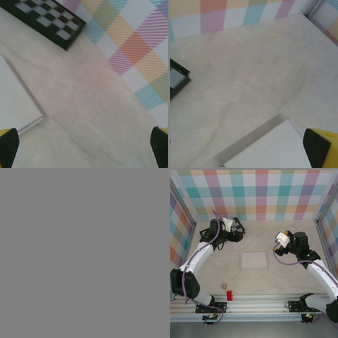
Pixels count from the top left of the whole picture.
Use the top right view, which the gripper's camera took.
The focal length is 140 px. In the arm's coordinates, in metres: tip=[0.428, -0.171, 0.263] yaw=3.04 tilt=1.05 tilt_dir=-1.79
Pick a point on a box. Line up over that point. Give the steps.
Box: at (275, 150)
Going straight down, the gripper lands at: (213, 162)
Offset right in the image ≈ 0.147 m
Offset up in the image ≈ 0.024 m
Image right, in the arm's axes = (cos(yaw), sin(yaw)) = (cos(3.04), sin(3.04)) = (-0.995, 0.101)
Image up, in the arm's axes = (-sin(yaw), cos(yaw)) = (-0.101, -0.995)
Move = offset right × image right + offset up × image up = 0.147 × (-0.995, 0.101) + 0.024 × (-0.101, -0.995) = (-0.149, -0.009) m
Goal = tip + move = (0.428, -0.171) + (-0.149, -0.009) = (0.279, -0.180) m
Length of the move = √((-0.149)² + (-0.009)²) = 0.149 m
Lined up before the move (within 0.02 m)? 0.149 ≥ 0.02, so no
